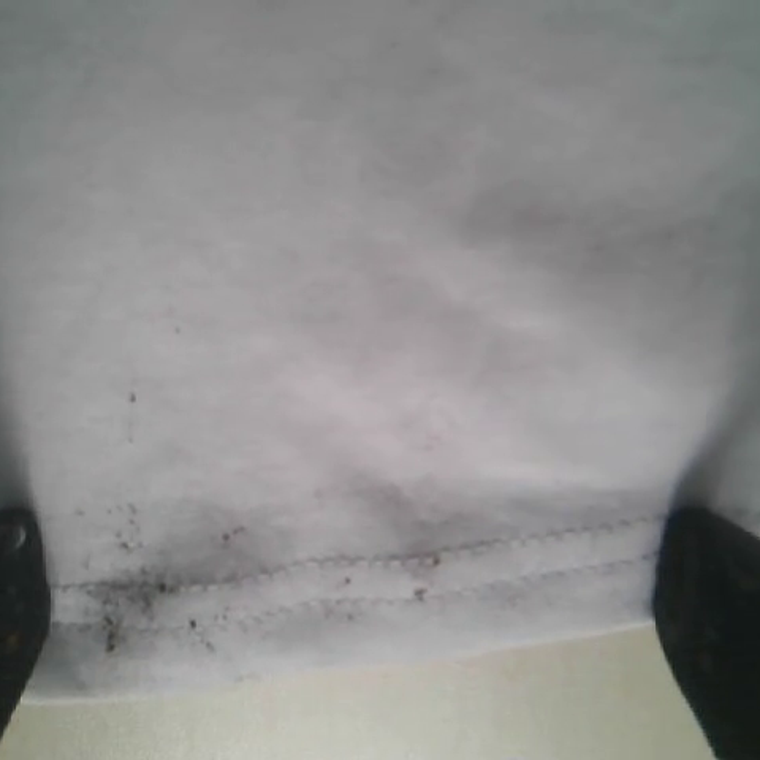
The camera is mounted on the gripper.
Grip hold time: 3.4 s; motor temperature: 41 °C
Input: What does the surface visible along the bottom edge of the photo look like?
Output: Plain, pale beige or cream
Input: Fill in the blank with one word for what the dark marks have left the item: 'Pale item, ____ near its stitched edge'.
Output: Stained
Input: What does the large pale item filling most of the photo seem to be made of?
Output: Woven or knit fabric
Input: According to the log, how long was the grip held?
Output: 3.4 s
